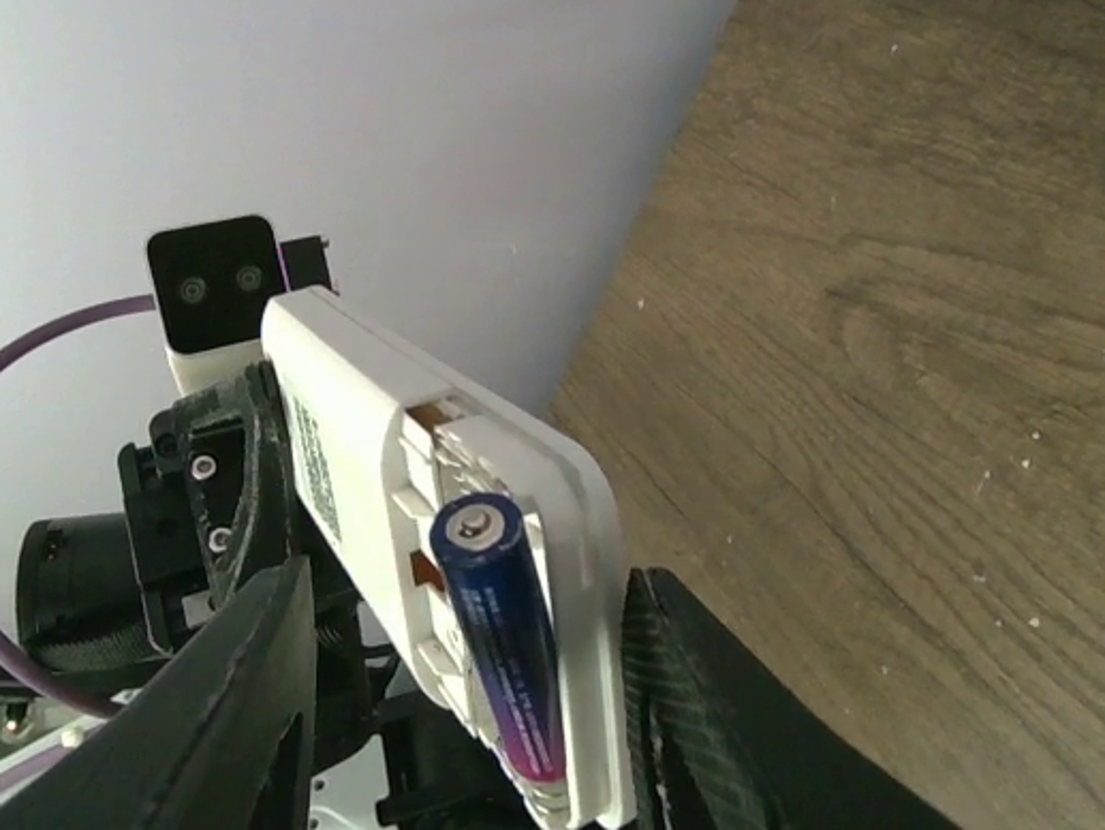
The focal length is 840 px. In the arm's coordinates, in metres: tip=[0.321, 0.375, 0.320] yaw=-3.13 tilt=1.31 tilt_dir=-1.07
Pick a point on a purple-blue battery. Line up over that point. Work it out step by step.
Purple-blue battery: at (477, 540)
Where the gripper would land: (490, 617)
Error right in the image ~ 0.009 m
Error up in the image ~ 0.006 m
Image right, in the arm's axes = (cos(yaw), sin(yaw)) = (cos(-3.13), sin(-3.13)) = (-1.000, -0.012)
Image up, in the arm's axes = (-sin(yaw), cos(yaw)) = (0.012, -1.000)
Move = error right * image right + error up * image up = 0.009 * (-1.000, -0.012) + 0.006 * (0.012, -1.000) = (-0.009, -0.006) m
Goal = tip + move = (0.321, 0.375) + (-0.009, -0.006) = (0.312, 0.369) m
Length of the move = sqrt((-0.009)**2 + (-0.006)**2) = 0.011 m
Lined up before moving (within 0.02 m)? 0.011 < 0.02, so yes
